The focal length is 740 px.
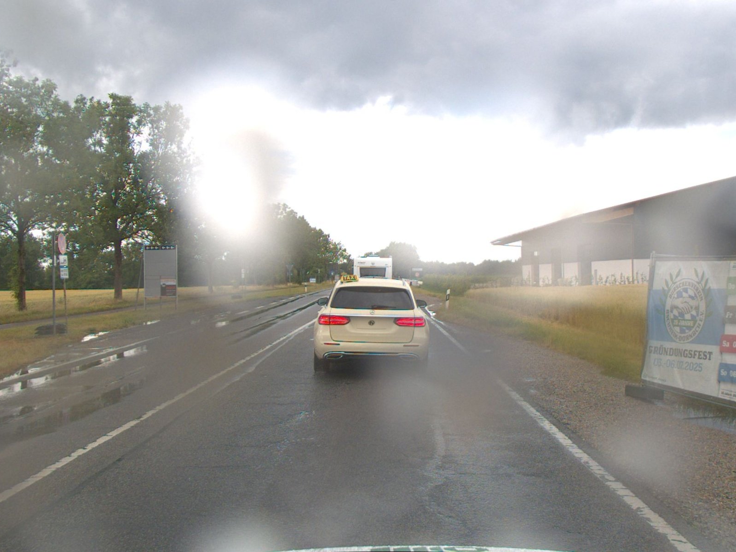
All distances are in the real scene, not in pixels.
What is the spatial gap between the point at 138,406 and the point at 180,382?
6.52 feet

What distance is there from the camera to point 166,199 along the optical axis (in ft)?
170

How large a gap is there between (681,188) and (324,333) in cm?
6491

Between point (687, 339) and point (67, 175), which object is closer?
point (687, 339)

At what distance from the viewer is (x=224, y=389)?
32.9ft

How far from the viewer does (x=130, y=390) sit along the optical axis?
10265 millimetres

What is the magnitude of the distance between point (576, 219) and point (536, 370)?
6082 centimetres

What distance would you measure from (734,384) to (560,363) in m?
5.38

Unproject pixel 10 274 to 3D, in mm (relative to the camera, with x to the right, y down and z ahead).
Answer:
(-17484, -82, 36909)

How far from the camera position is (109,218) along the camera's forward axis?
47800 mm

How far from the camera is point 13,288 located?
122 feet

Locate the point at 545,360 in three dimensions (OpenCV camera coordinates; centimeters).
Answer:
(355, 161, 1473)

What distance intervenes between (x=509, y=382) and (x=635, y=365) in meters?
3.46

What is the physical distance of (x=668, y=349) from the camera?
33.6 ft

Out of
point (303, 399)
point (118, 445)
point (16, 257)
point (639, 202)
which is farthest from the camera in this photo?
point (639, 202)

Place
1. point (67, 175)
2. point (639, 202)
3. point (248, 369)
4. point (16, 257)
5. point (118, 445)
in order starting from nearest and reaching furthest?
point (118, 445), point (248, 369), point (67, 175), point (16, 257), point (639, 202)

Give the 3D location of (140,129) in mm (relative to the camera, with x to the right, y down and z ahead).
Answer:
(-16514, -10125, 54567)

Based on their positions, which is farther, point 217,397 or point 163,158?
point 163,158

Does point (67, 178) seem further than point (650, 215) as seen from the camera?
No

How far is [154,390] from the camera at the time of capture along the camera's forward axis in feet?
33.2

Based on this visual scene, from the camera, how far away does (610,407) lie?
9389 mm

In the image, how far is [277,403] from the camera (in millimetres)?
9060

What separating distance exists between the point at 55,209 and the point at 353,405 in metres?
29.4
